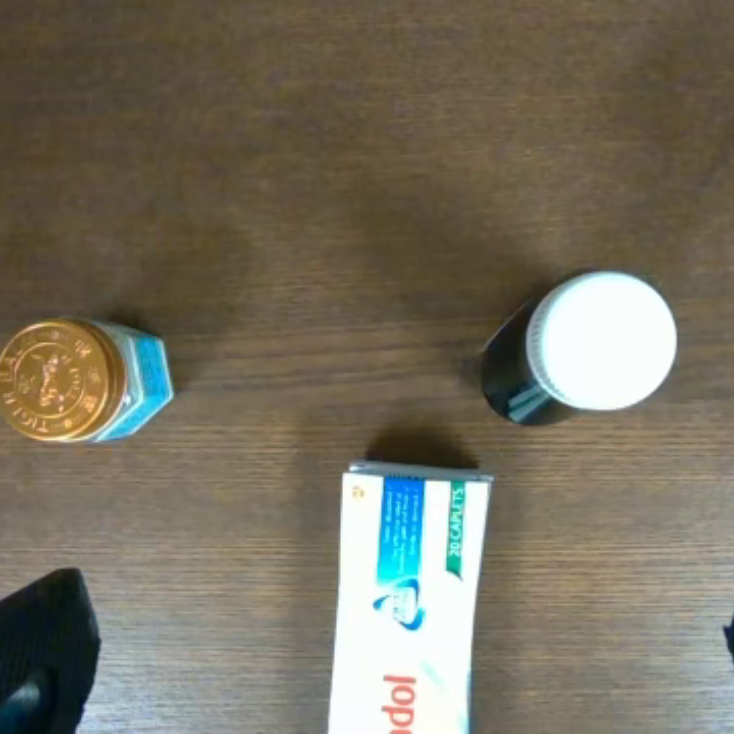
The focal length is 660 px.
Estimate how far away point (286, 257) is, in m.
0.26
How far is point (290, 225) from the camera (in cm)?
25.6
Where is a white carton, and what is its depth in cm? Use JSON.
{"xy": [410, 506], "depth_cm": 22.1}
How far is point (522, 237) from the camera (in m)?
0.25
